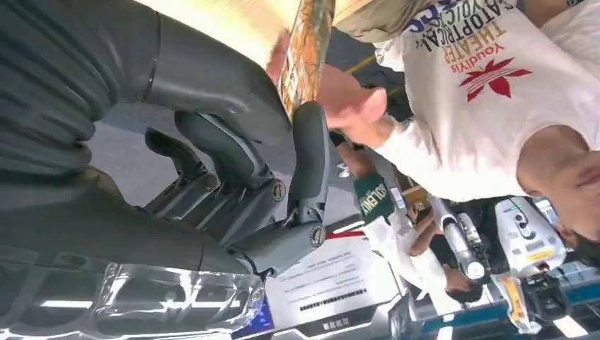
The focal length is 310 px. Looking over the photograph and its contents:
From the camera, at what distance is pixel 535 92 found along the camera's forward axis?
2.077ft

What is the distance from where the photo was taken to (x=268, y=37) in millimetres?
485

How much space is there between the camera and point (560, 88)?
61.8 centimetres
